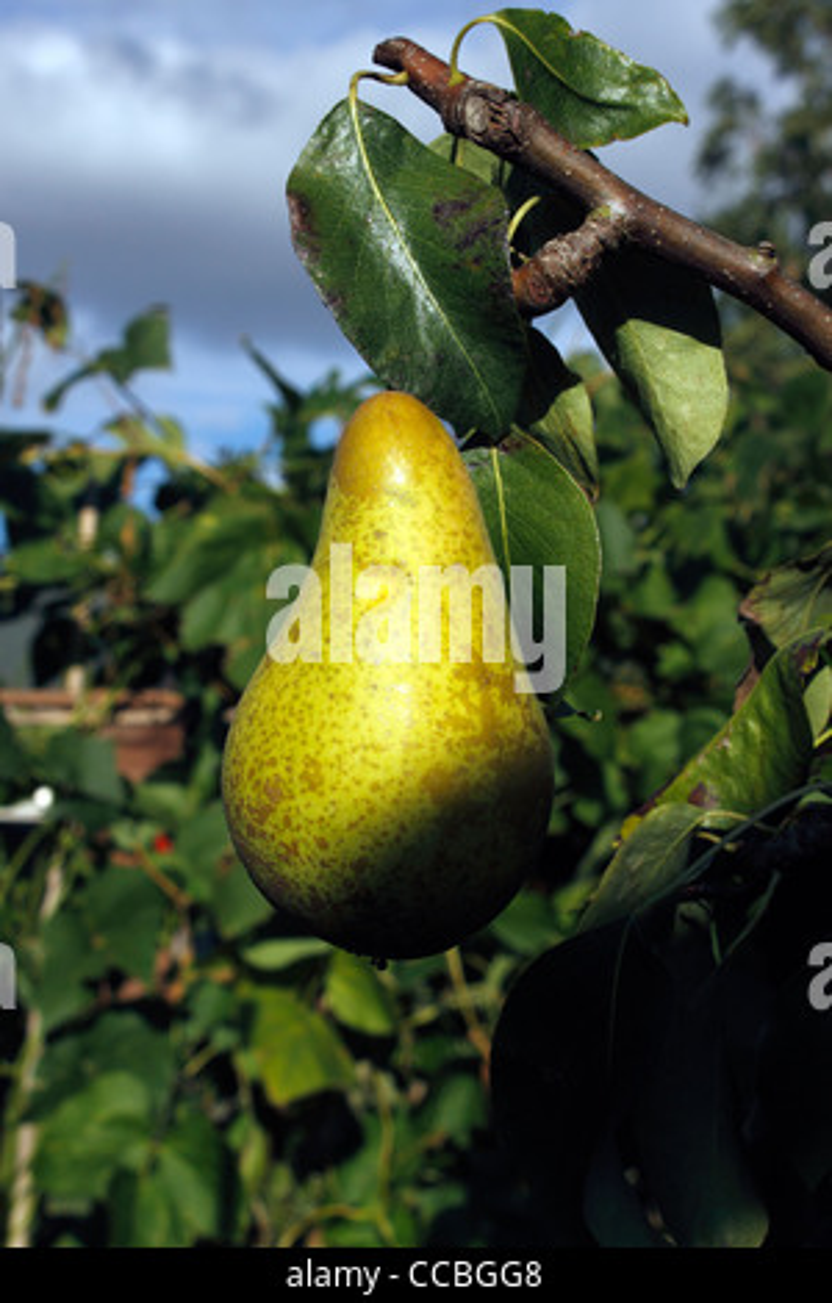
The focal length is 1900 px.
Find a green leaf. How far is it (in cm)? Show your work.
Location: (411, 264)
Opposite edges: (328, 115), (503, 431)
Span in the image = sqrt((503 - 328)^2 + (431 - 115)^2) = 361 px
Real span ≈ 7.2 cm
Distance from the camera = focal length * real span / span in the image = 1900 * 7.2 / 361 = 37.9 cm
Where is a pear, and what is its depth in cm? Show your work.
Location: (389, 711)
Opposite edges: (384, 955), (400, 395)
Span in the image = sqrt((400 - 384)^2 + (955 - 395)^2) = 560 px
Real span ≈ 11.0 cm
Distance from the camera = focal length * real span / span in the image = 1900 * 11.0 / 560 = 37.3 cm
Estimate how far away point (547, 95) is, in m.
0.40
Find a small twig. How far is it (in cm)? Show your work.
Location: (564, 264)
Opposite edges: (520, 306), (617, 220)
Span in the image = sqrt((617 - 520)^2 + (306 - 220)^2) = 130 px
Real span ≈ 2.6 cm
Distance from the camera = focal length * real span / span in the image = 1900 * 2.6 / 130 = 38.0 cm
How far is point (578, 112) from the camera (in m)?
0.40
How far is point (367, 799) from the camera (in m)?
0.36
